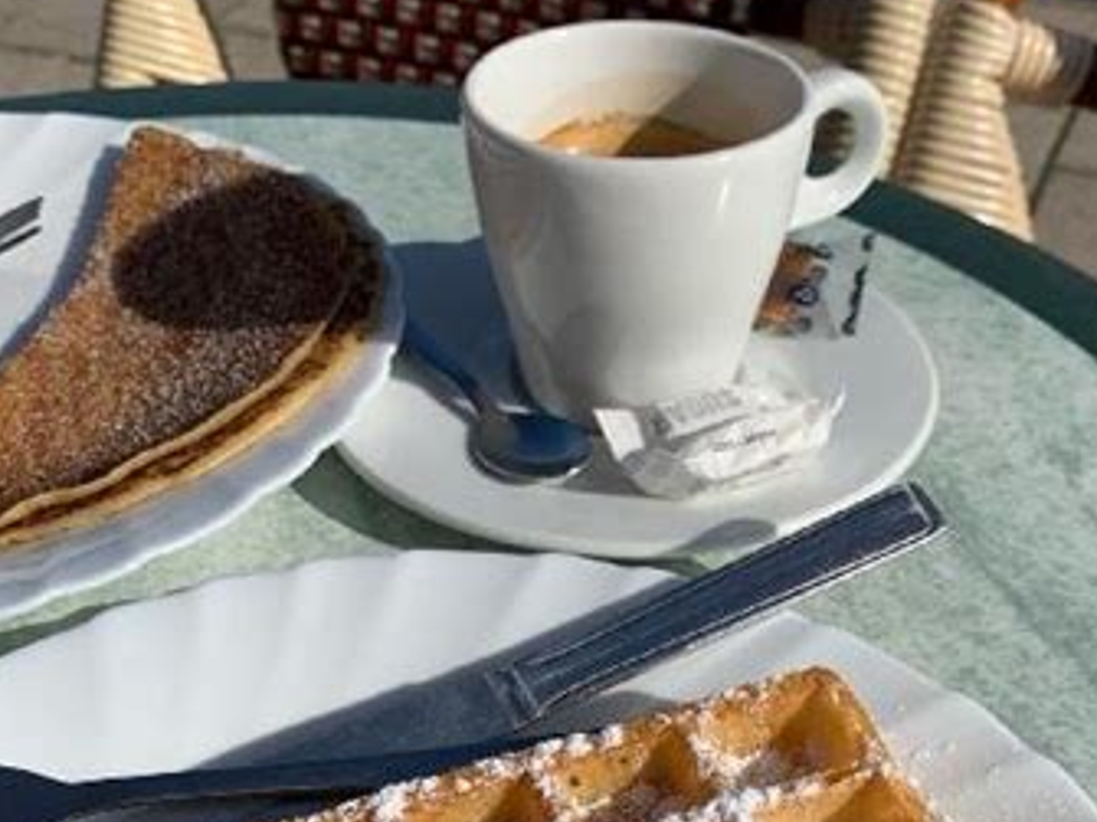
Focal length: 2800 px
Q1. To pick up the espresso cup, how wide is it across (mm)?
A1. 72 millimetres.

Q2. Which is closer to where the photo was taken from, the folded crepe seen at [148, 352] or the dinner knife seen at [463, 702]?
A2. The dinner knife.

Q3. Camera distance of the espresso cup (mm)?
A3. 533 millimetres.

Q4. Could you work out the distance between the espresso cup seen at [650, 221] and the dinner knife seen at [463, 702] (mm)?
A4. 105 millimetres.

